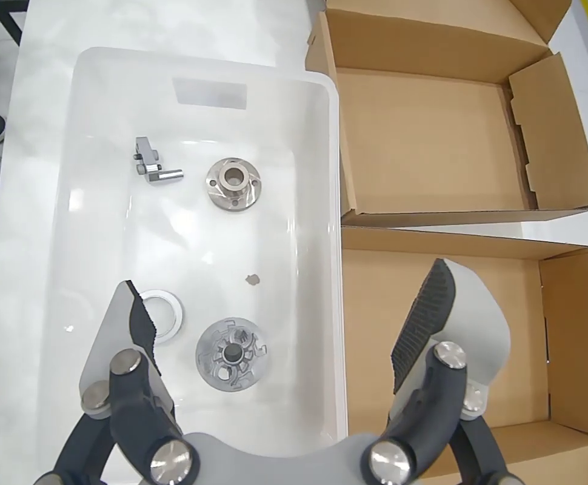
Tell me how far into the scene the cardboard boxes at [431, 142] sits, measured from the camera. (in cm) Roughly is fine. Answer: It's roughly 37 cm from the lens.
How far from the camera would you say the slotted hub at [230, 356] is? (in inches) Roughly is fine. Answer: The depth is 9 in.
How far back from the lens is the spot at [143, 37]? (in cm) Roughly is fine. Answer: 32 cm, roughly.
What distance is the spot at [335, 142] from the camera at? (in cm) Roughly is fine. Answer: The spot at [335, 142] sits about 25 cm away.
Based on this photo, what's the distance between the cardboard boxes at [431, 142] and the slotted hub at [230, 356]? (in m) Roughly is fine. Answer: Best guess: 0.35 m.
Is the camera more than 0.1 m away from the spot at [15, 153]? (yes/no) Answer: Yes
